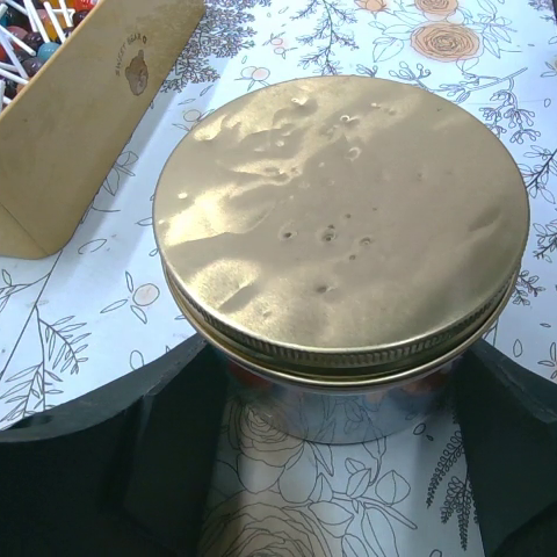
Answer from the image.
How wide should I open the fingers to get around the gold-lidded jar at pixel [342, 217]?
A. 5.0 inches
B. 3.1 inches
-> B
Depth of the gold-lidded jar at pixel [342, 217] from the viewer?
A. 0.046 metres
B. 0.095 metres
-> B
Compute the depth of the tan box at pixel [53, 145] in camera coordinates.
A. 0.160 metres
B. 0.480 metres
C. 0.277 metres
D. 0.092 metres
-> A
